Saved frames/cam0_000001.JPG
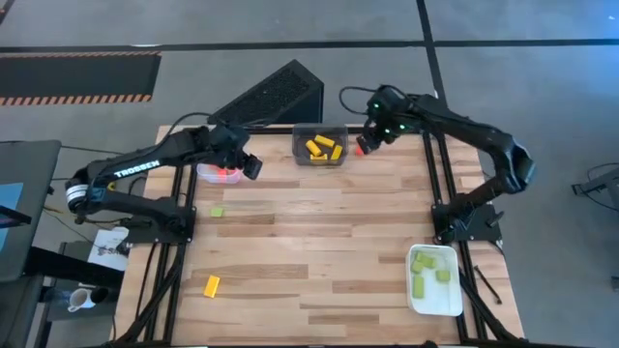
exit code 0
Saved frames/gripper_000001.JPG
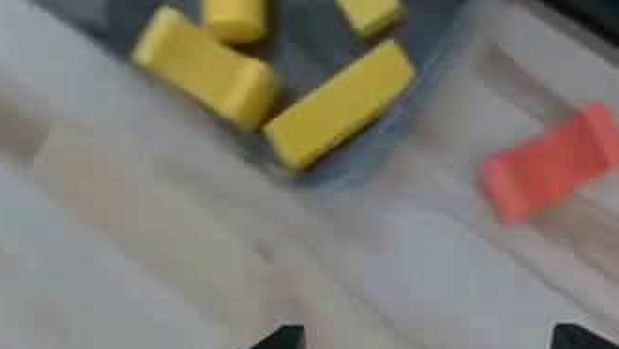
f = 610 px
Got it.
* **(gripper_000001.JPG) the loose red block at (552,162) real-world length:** 63 mm
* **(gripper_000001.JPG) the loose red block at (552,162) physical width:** 30 mm
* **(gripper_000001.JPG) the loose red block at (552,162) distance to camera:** 274 mm
